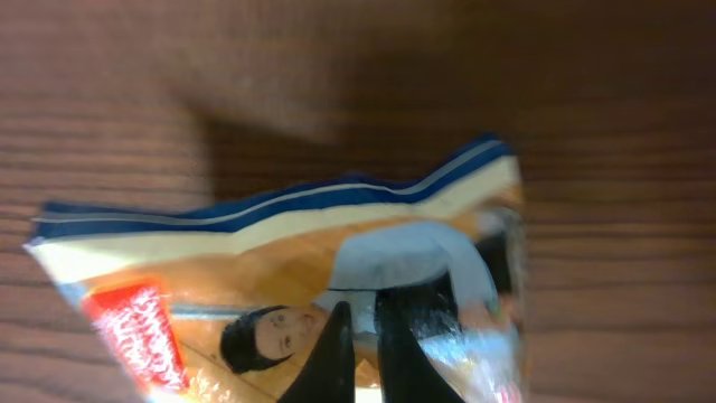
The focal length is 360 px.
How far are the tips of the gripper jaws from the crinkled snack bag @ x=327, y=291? 13 mm
